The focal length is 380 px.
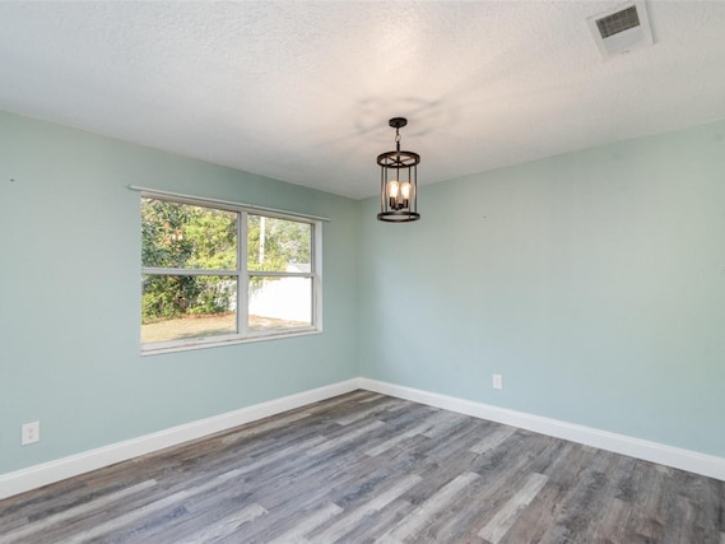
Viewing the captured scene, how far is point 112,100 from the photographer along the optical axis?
7.51 feet

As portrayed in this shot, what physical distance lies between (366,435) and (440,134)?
8.34 ft

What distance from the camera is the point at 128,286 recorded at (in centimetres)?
291

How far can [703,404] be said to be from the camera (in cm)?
261

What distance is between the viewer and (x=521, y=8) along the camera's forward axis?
5.11ft

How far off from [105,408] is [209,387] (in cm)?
80

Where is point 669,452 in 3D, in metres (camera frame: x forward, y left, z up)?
(2.72, -2.18, -1.29)

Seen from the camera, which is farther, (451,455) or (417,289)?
(417,289)

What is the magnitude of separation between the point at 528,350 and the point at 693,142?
1.97m

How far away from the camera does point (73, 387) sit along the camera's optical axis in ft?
8.61

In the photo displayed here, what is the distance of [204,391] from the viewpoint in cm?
332

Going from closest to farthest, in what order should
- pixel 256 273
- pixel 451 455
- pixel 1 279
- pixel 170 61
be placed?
pixel 170 61 → pixel 1 279 → pixel 451 455 → pixel 256 273

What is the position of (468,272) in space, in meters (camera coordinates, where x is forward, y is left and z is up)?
(3.86, -1.07, 0.00)

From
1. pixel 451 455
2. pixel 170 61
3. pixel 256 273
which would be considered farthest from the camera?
pixel 256 273

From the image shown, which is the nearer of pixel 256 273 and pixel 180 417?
pixel 180 417

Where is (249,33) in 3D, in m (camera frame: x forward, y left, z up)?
(1.70, 0.51, 1.07)

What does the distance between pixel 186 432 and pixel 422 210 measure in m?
3.12

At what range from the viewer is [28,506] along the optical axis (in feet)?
7.35

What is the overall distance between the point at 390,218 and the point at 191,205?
1903 mm

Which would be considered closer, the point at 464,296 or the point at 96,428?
the point at 96,428

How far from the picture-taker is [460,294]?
390cm

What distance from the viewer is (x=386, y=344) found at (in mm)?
4518

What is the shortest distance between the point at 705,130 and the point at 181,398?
14.5 ft
